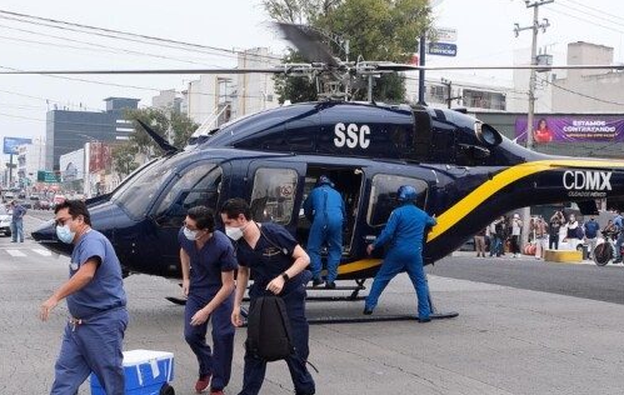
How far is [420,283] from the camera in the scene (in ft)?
40.4

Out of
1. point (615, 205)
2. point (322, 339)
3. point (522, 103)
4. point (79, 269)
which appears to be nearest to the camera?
point (79, 269)

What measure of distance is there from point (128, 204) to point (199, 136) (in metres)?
1.80

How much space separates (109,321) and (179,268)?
5.54 meters

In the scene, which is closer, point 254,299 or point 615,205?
point 254,299

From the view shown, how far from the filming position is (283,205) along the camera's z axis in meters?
12.2

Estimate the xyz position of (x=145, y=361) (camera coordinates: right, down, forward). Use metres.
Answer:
(-1.29, 1.27, 6.80)

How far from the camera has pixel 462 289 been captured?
1701cm

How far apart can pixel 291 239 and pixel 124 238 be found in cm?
492

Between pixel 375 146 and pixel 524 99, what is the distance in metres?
60.9

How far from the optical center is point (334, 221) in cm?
1208

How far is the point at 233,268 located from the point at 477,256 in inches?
1010

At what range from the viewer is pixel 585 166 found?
14.7m

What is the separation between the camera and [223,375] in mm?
7292

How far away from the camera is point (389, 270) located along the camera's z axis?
12.3 m

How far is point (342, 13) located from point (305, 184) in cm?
2213

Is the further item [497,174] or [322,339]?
[497,174]

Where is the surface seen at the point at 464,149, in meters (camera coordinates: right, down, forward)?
(2.36, -0.74, 13.85)

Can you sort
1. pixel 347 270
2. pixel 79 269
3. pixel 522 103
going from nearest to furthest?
pixel 79 269 < pixel 347 270 < pixel 522 103

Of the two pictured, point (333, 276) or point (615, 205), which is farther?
point (615, 205)

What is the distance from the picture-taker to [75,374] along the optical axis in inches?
240

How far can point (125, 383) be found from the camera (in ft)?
21.8

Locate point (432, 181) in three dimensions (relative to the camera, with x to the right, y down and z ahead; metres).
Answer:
(1.79, -0.23, 13.35)
